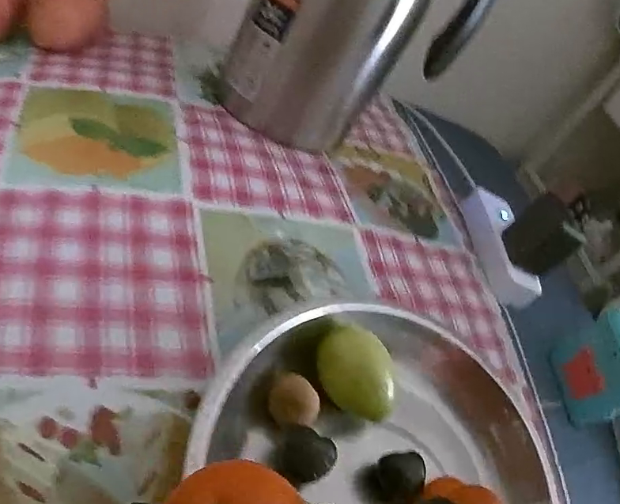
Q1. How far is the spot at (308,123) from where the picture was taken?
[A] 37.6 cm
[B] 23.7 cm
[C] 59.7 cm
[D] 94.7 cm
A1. [A]

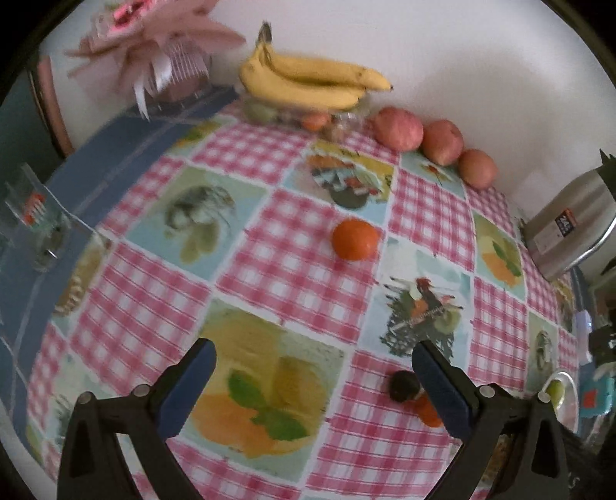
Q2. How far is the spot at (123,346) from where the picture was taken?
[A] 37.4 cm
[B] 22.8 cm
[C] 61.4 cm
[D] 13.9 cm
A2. [D]

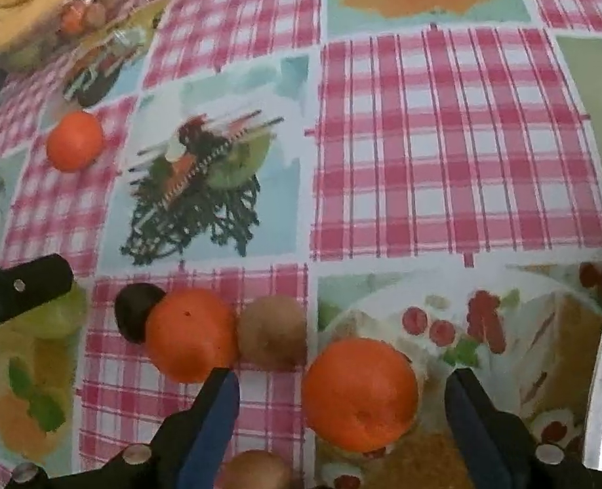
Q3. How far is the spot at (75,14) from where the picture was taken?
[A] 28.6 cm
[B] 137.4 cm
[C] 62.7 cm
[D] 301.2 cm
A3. [A]

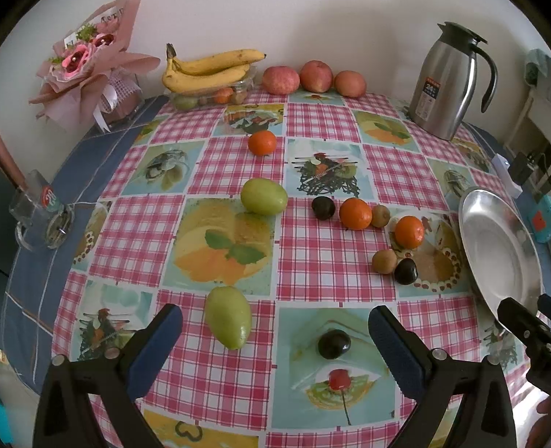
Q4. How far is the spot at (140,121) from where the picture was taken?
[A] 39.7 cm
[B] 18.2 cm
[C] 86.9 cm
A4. [A]

